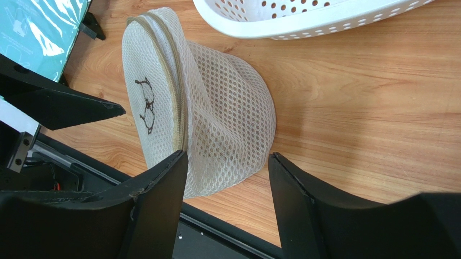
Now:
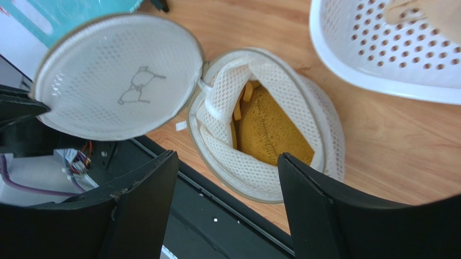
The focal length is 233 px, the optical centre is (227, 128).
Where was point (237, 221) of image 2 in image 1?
[201, 233]
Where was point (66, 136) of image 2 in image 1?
[29, 181]
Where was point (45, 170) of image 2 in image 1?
hidden
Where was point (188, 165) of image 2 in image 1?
hidden
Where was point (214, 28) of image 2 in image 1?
hidden
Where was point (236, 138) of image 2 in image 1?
hidden
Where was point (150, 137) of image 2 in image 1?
[109, 164]
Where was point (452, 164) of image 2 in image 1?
[398, 104]
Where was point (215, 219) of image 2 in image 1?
[180, 237]
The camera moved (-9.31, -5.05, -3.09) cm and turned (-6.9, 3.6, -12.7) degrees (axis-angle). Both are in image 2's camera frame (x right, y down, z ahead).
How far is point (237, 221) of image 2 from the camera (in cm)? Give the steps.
Match in image 1: (201, 233)
Lens distortion: small
With the camera's turn undone = (201, 233) rotated by (6.9, -3.6, 12.7) degrees = (169, 193)
Shift in x = 169 - 237 = -68 px
Pixels from centre = 169 - 227 = -58 px
Depth = (focal length × move right - pixels from centre × move ahead) / shift = (233 × (-9.31) - (-58) × (-3.09)) / (-68) = (-2169.23 - 179.22) / (-68) = -2348.45 / (-68) = 34.5 cm
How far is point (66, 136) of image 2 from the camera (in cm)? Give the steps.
Match in image 1: (29, 181)
Lens distortion: small
With the camera's turn undone = (29, 181) rotated by (6.9, -3.6, 12.7) degrees = (0, 106)
Shift in x = 0 - 66 = -66 px
Pixels from centre = 0 - 227 = -227 px
Depth = (focal length × move right - pixels from centre × move ahead) / shift = (233 × (-9.31) - (-227) × (-3.09)) / (-66) = (-2169.23 - 701.43) / (-66) = -2870.66 / (-66) = 43.5 cm
